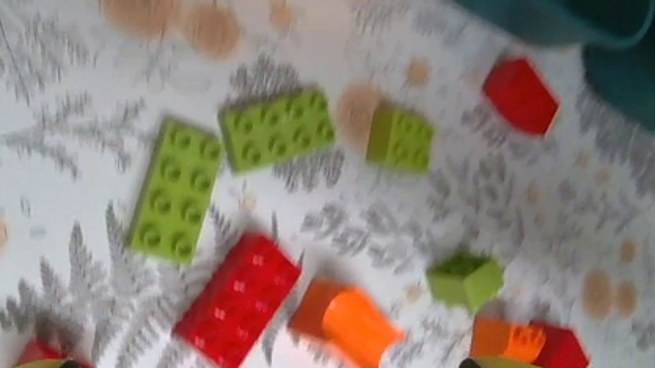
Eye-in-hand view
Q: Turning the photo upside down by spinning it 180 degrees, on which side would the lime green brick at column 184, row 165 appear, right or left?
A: Right.
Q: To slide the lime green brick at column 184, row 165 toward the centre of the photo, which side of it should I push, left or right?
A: Left.
